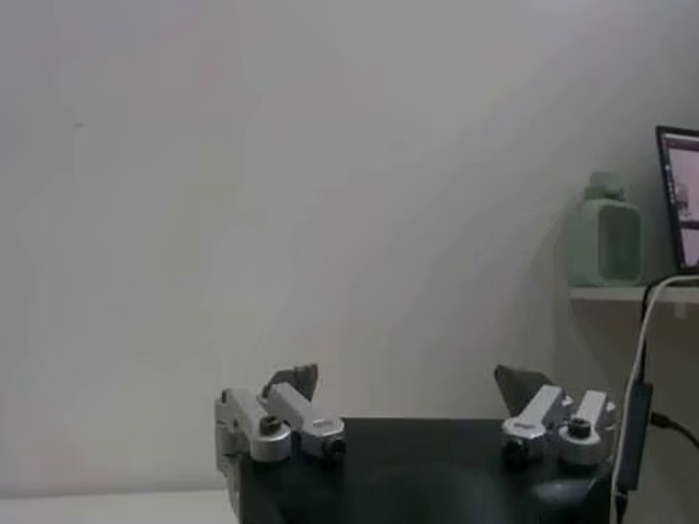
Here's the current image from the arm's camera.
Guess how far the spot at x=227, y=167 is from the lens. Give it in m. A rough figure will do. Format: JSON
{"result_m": 0.64}

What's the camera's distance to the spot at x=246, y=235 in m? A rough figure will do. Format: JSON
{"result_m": 0.64}

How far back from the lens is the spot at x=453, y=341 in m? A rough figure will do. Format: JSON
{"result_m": 0.67}

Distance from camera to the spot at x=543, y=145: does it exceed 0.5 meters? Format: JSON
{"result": true}

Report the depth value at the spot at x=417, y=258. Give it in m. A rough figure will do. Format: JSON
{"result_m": 0.67}

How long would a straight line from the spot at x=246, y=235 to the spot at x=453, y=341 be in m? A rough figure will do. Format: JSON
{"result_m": 0.32}

